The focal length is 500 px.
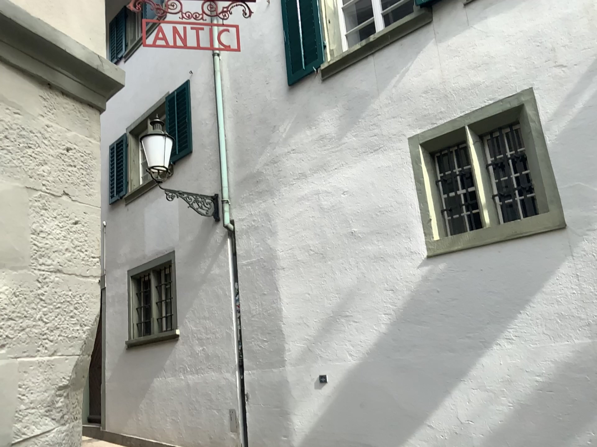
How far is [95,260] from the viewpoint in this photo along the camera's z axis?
195 cm

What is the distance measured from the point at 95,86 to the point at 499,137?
3765mm

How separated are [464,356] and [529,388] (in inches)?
23.7

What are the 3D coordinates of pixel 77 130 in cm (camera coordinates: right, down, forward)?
(-88, -38, 203)

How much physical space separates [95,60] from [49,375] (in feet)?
4.10

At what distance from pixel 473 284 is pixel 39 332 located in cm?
388

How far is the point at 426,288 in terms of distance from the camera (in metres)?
4.95

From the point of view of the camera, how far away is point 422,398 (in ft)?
15.8

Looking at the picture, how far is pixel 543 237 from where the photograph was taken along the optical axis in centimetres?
425

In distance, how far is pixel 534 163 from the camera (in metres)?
4.40

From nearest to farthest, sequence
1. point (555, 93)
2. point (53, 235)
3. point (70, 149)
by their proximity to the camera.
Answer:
point (53, 235)
point (70, 149)
point (555, 93)

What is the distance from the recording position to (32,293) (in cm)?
171

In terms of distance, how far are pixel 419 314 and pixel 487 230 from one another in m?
1.06

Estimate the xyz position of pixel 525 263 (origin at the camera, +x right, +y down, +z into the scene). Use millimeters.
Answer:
(2011, 343, 4332)

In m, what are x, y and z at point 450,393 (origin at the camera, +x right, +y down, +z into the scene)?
(1.46, 1.58, 4.63)

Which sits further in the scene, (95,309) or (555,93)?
(555,93)

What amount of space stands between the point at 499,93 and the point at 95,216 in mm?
4019

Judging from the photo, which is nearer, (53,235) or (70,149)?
(53,235)

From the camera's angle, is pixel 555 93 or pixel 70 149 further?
pixel 555 93

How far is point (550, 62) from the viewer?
14.4 feet

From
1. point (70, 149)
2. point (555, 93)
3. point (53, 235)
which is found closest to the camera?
point (53, 235)

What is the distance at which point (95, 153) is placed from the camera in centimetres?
209

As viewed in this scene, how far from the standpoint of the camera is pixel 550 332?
4105 mm
